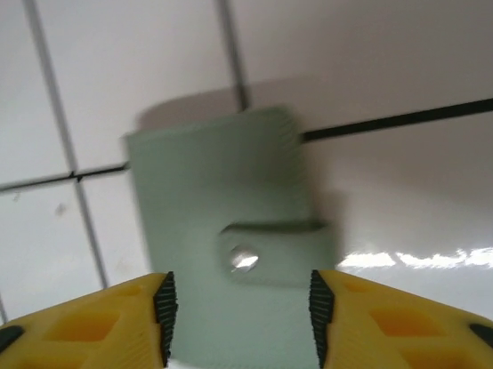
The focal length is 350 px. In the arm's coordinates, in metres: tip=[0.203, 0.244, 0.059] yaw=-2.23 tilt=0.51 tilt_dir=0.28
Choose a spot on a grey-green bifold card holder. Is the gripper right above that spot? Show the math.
Grey-green bifold card holder: at (230, 222)
Spot straight below the gripper: (283, 238)
Gap right in the picture ≈ -0.023 m
Gap up in the picture ≈ 0.002 m
Picture right, in the arm's axes = (cos(yaw), sin(yaw)) = (cos(-2.23), sin(-2.23)) = (-0.612, -0.790)
Picture up, in the arm's axes = (-sin(yaw), cos(yaw)) = (0.790, -0.612)
Move = gap right * picture right + gap up * picture up = -0.023 * (-0.612, -0.790) + 0.002 * (0.790, -0.612) = (0.016, 0.017) m
New position = tip + move = (0.203, 0.244) + (0.016, 0.017) = (0.219, 0.261) m
Distance to move = sqrt(0.016^2 + 0.017^2) = 0.023 m
Lined up (within 0.02 m)? 0.023 >= 0.02, so no
